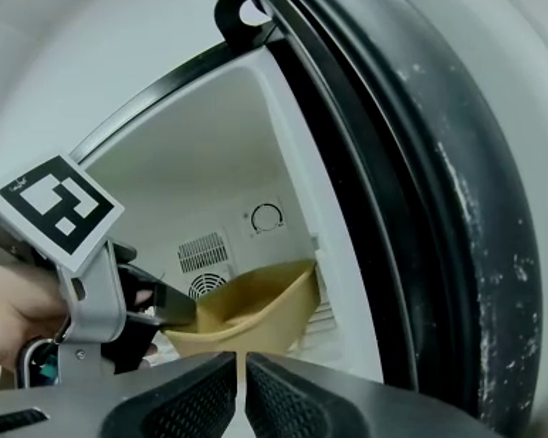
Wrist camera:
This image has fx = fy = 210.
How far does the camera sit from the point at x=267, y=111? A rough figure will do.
Estimated at 15 centimeters.
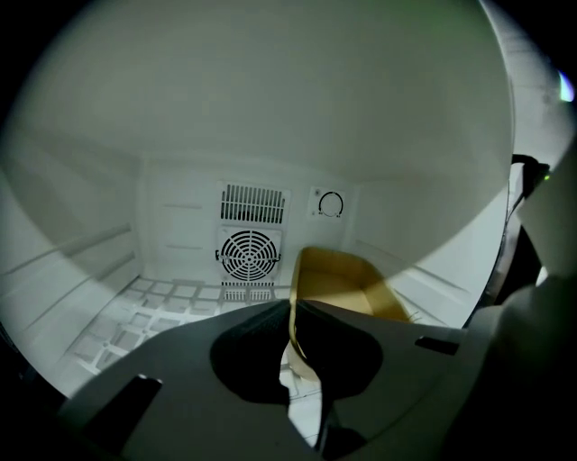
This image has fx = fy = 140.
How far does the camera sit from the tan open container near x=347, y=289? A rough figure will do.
Estimated at 18 centimeters.
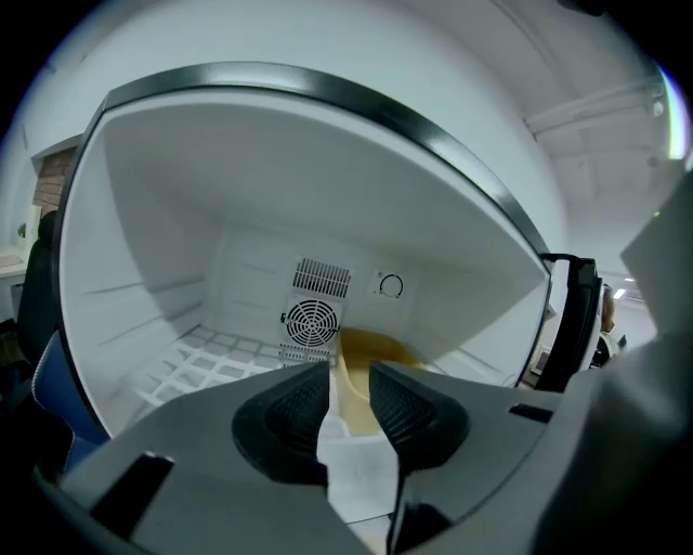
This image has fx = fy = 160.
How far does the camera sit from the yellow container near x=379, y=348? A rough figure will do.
Estimated at 28 centimeters.
